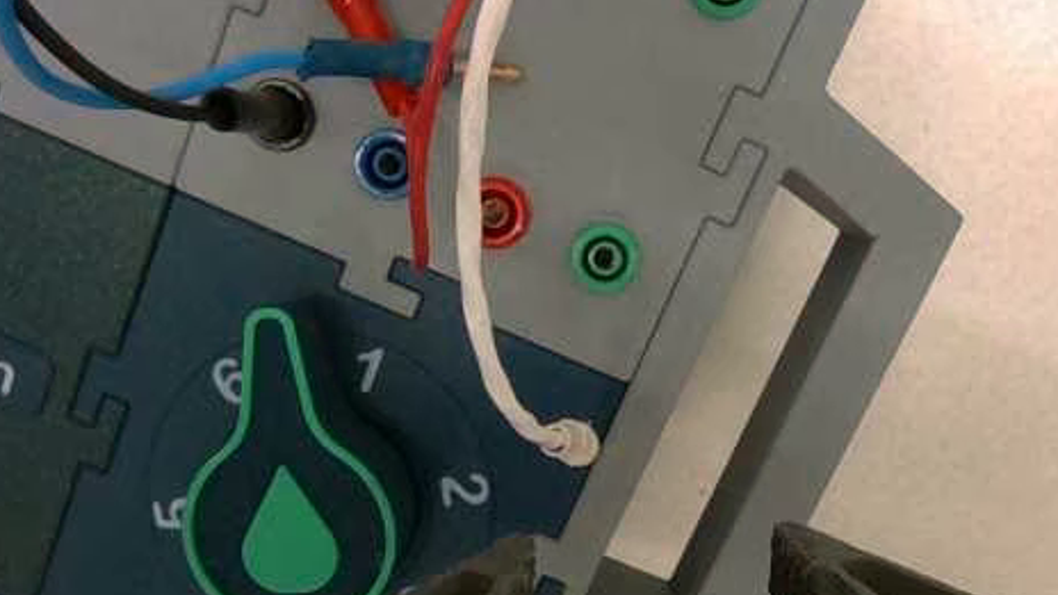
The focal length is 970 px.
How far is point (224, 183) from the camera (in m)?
0.19
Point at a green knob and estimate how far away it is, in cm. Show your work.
Pixel: (302, 493)
Endpoints: (219, 451), (414, 515)
Size in the image = √((414 - 219)² + (515 - 451)²) = 205 px
True size ≈ 3.8 cm
Distance from the camera = focal length × true size / size in the image = 970 × 3.8 / 205 = 18.0 cm
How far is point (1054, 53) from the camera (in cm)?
26.4
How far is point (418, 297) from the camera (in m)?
0.19
